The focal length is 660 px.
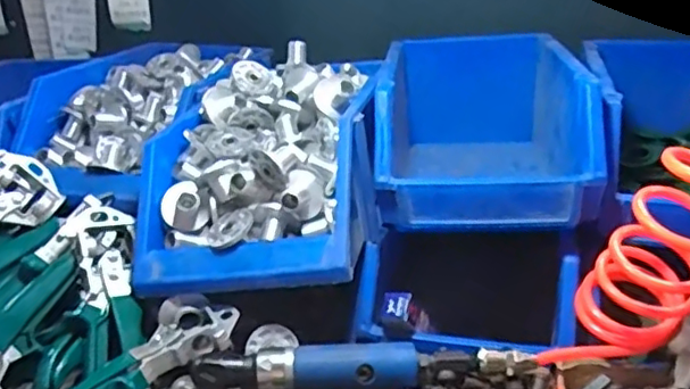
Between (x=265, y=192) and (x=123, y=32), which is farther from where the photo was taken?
(x=123, y=32)

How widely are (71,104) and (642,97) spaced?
688mm

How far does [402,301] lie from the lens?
61.3 cm

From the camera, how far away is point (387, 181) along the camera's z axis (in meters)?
0.584

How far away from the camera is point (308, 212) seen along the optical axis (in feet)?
1.917

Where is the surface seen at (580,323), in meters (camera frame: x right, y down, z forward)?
(0.204, 0.112, 0.573)

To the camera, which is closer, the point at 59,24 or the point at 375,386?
the point at 375,386

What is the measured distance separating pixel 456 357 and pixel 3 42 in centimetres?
96.6

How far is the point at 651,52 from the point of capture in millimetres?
807

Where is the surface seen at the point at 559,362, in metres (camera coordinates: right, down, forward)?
(0.179, 0.140, 0.550)

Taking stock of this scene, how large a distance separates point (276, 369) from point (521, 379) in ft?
0.640

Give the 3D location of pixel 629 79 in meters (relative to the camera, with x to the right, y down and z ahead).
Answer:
(0.352, -0.143, 0.820)

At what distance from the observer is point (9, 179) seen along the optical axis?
0.677m

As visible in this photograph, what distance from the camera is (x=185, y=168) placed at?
62.6 centimetres

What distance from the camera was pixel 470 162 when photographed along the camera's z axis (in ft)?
2.584

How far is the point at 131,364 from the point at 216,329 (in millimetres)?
72

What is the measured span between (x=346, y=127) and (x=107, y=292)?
0.254 meters

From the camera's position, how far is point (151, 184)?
613 millimetres

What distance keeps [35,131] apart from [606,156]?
612mm

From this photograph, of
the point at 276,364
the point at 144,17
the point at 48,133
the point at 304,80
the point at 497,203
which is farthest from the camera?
the point at 144,17

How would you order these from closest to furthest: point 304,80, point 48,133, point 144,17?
1. point 304,80
2. point 48,133
3. point 144,17

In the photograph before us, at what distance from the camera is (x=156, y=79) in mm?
826

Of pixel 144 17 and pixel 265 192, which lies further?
pixel 144 17
